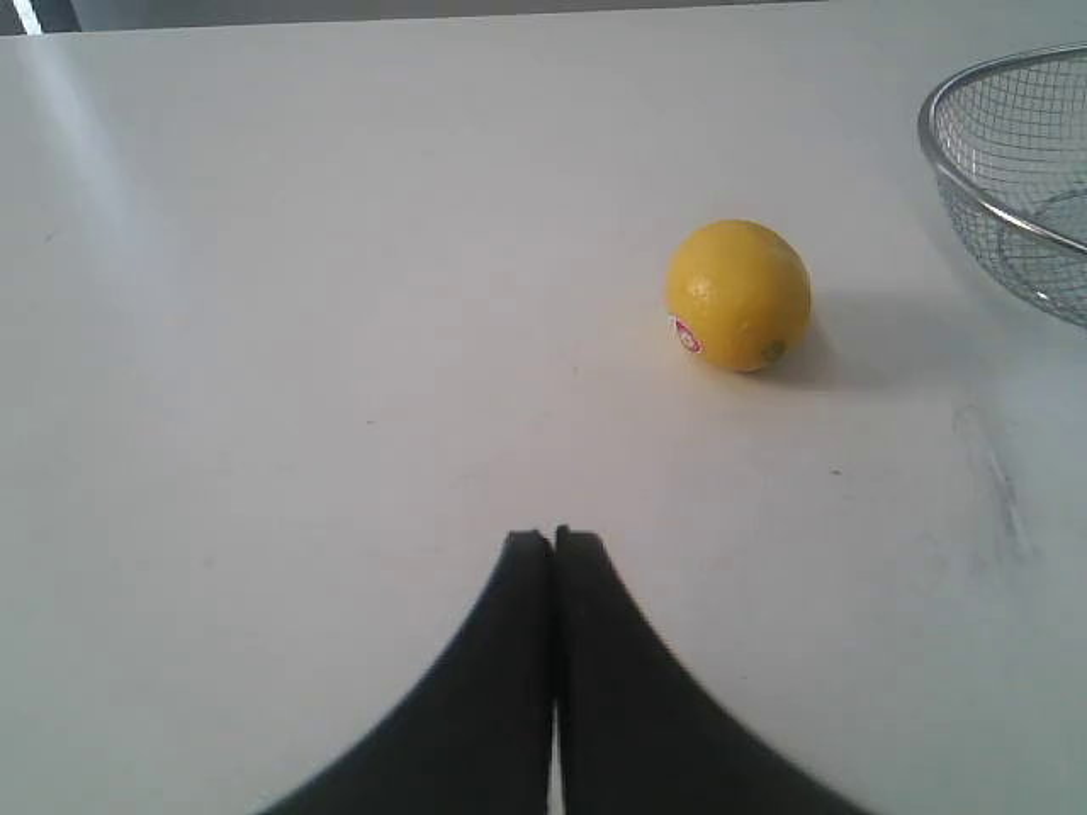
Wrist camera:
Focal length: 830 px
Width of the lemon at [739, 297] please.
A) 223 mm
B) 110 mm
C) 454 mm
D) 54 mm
D) 54 mm
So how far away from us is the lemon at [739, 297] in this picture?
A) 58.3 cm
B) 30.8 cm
B) 30.8 cm
